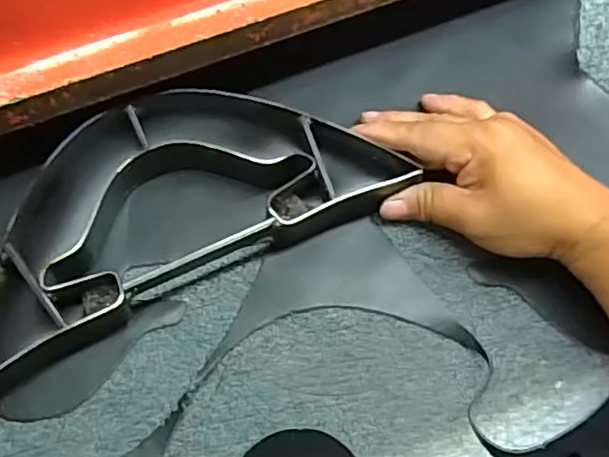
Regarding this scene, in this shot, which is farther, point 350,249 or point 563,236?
point 350,249

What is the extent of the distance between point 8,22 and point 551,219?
0.993 feet

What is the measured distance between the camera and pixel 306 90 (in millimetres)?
429

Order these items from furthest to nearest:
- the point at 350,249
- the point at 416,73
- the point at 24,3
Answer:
1. the point at 416,73
2. the point at 350,249
3. the point at 24,3

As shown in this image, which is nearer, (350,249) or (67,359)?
(67,359)

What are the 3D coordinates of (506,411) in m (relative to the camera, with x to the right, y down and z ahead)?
(0.110, 0.100, 0.348)

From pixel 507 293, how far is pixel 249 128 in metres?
0.191

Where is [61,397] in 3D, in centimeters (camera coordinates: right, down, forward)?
(-13.3, 9.2, 33.5)

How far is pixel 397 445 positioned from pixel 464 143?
16.7cm

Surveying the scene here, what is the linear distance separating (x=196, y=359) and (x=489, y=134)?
0.204 metres

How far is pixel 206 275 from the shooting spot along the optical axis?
1.222ft

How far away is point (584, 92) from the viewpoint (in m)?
0.441

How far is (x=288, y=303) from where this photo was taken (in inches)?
14.43

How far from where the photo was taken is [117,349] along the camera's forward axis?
1.145 ft

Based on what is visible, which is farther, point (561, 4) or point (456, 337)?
point (561, 4)

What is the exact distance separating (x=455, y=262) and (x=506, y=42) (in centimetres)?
17.6

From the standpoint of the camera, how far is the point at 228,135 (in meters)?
0.403

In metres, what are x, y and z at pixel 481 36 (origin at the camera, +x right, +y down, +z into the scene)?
(0.128, -0.139, 0.458)

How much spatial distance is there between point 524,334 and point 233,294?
0.558 ft

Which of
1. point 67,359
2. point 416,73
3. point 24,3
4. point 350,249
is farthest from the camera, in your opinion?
point 416,73

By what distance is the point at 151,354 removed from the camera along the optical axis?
0.349 m

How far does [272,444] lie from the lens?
317mm

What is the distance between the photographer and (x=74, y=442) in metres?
0.327
